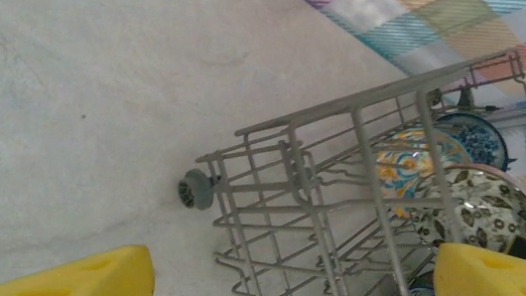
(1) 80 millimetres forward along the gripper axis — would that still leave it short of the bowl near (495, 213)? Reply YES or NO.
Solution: YES
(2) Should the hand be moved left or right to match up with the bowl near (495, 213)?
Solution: Right
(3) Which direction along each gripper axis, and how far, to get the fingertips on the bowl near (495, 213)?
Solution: Right 182 millimetres, down 154 millimetres and forward 203 millimetres
